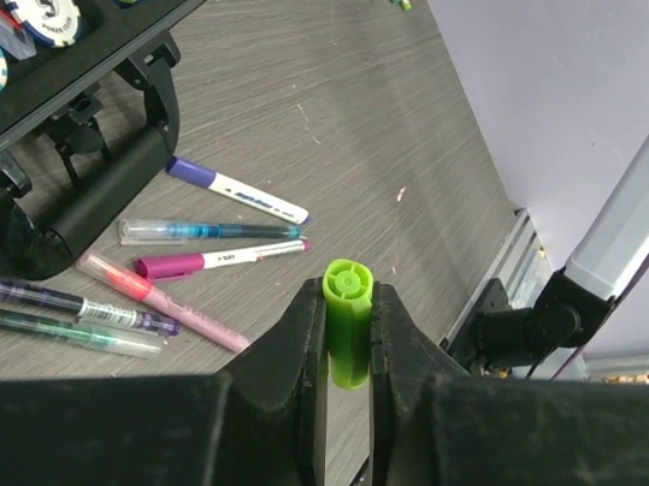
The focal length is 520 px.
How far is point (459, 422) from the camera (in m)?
0.032
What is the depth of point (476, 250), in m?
0.660
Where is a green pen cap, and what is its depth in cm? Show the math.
Pixel: (348, 283)
Edge pixels: (347, 260), (347, 387)
Size in pixels = 387 − 260 = 127 px
Actual size ≈ 3.2 cm
Depth = focal length × actual size ÷ size in pixels = 520 × 3.2 ÷ 127 = 13.1 cm
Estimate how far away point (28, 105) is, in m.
0.222
